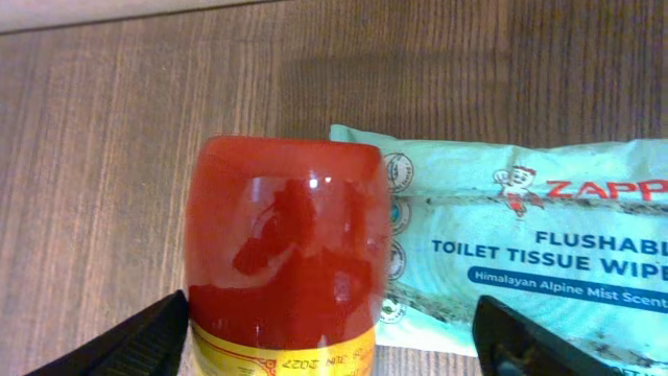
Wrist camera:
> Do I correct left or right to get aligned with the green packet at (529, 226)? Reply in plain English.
The green packet at (529, 226) is positioned to the gripper's right.
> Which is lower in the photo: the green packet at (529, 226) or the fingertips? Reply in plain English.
In the photo, the fingertips appear lower than the green packet at (529, 226).
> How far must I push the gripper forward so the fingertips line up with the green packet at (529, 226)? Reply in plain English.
Along the tool axis, the green packet at (529, 226) sits beyond the tool tip by 3.0cm.
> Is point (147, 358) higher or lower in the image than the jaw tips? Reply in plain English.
Point (147, 358) is lower in the image.
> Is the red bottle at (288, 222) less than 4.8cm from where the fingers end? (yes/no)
Yes
